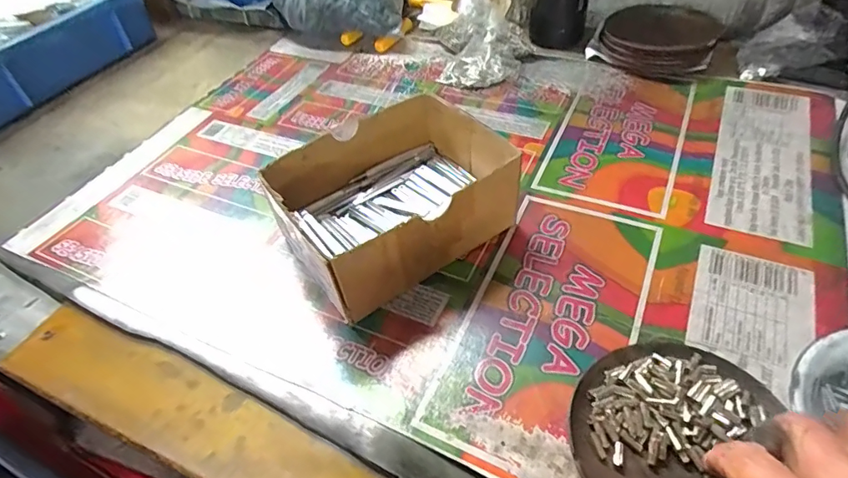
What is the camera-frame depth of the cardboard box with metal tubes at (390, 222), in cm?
37.9
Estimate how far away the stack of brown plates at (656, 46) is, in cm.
54.3
